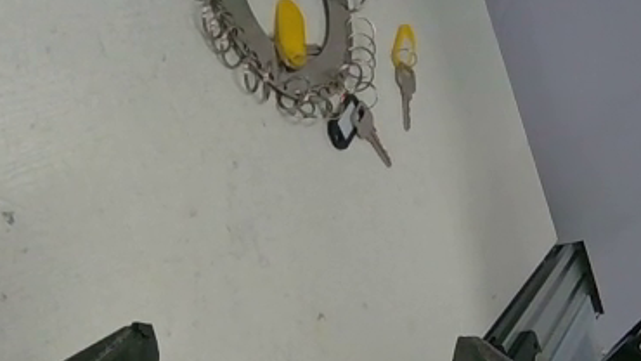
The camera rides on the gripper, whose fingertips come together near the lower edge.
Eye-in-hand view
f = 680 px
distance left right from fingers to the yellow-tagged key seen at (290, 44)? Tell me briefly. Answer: Close to 1.9 centimeters left.
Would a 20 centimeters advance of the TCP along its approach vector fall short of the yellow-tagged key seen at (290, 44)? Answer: yes
